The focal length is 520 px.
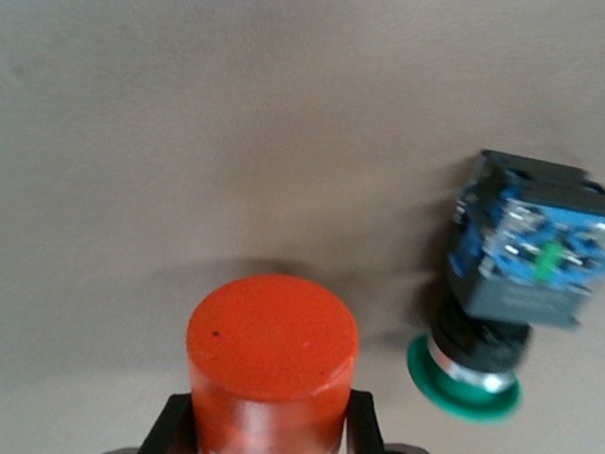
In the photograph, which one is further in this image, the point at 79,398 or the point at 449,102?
the point at 79,398

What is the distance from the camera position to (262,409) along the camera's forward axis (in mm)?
119

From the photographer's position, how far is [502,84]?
0.444 ft

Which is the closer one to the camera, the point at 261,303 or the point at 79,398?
the point at 261,303

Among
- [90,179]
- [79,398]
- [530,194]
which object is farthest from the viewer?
[79,398]

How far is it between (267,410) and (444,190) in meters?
0.08

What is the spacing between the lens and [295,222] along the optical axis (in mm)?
159

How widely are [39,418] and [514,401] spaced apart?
0.18 metres

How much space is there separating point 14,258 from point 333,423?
0.11 meters

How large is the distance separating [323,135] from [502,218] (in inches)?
2.04

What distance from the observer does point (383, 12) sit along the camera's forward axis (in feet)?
0.41

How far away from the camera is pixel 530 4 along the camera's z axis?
0.12 meters

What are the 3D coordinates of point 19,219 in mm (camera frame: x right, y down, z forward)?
(-86, -2, 157)

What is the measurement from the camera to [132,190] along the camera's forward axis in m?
0.15

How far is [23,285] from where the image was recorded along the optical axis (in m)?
0.17

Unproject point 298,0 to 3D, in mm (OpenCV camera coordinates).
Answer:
(-1, -54, 123)

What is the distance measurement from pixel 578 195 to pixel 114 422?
0.631 feet

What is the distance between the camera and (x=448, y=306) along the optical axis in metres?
0.16

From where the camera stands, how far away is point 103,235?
0.527 ft

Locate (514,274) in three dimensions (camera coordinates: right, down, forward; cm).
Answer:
(5.6, 1.3, 13.6)

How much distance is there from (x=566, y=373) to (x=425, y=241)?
9.1 centimetres

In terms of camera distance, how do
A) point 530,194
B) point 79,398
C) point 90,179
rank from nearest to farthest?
1. point 530,194
2. point 90,179
3. point 79,398

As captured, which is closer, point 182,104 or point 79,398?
point 182,104
